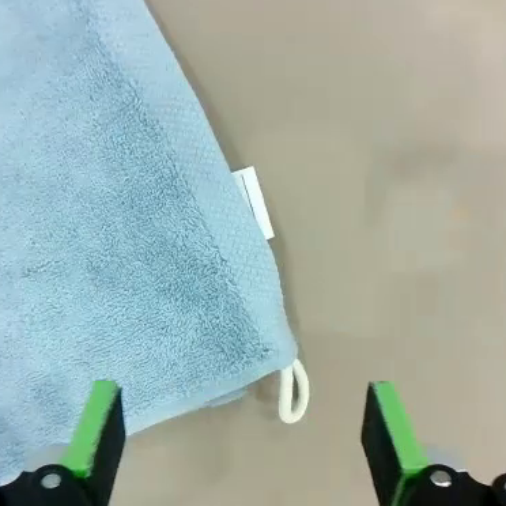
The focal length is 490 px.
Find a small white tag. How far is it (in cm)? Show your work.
Pixel: (246, 178)
Edges: (242, 168), (266, 238)
Apparent size = sqrt((266 - 242)**2 + (238 - 168)**2) = 74 px
Physical size ~ 3.0 cm
Depth = focal length * physical size / apparent size = 490 * 3.0 / 74 = 19.9 cm
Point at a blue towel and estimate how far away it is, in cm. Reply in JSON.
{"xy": [41, 233], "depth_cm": 19.2}
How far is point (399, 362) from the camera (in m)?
0.218
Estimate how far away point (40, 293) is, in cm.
19.8
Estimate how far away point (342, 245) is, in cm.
20.4
